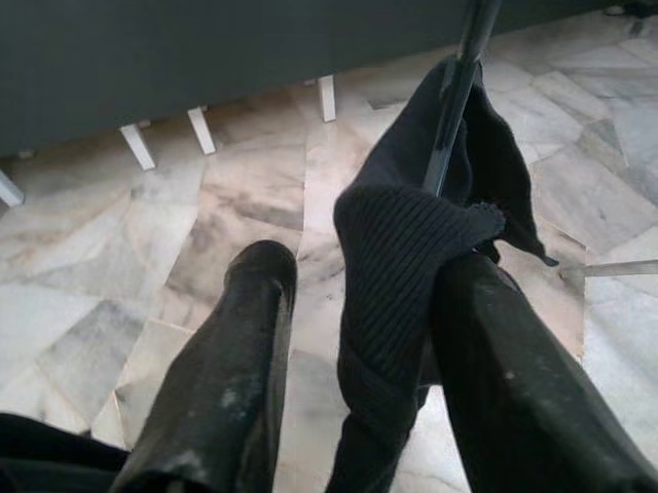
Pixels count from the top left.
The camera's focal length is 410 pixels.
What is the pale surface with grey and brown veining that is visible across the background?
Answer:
A marble-look tiled floor
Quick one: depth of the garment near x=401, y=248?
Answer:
The range from the camera to the garment near x=401, y=248 is 79 millimeters.
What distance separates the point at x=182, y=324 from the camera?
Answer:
The z-distance from the camera to the point at x=182, y=324 is 913 millimeters.
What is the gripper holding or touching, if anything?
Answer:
A dark, ribbed piece of fabric
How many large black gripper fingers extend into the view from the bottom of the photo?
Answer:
Two
